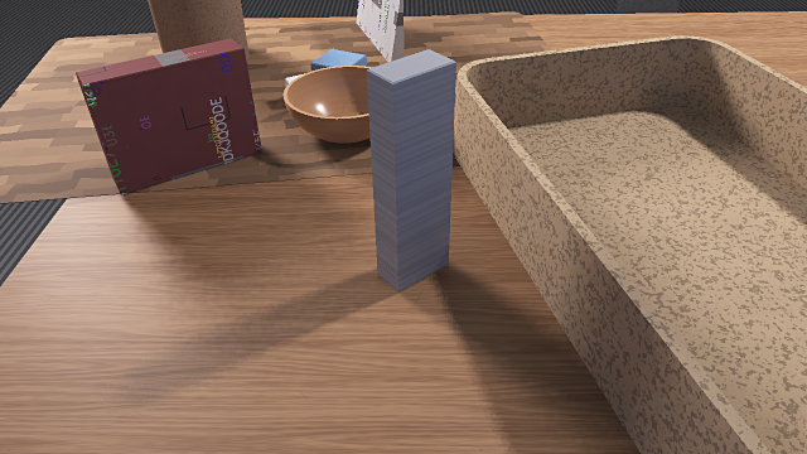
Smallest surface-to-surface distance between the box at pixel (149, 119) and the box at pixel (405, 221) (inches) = 7.3 inches
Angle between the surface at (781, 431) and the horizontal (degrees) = 0°
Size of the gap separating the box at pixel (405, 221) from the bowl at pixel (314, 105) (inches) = 5.1 inches
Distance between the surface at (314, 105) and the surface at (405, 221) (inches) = 9.8 inches
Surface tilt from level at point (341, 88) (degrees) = 59°
